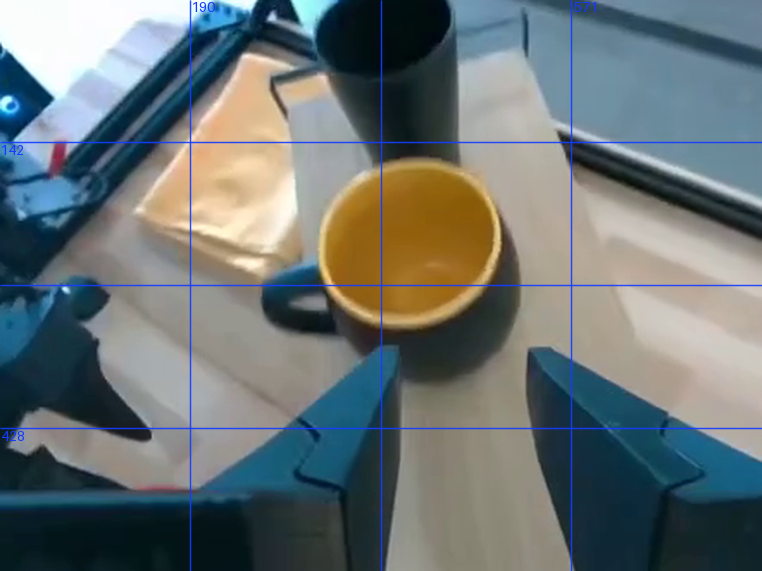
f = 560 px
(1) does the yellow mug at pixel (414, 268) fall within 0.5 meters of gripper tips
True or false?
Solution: true
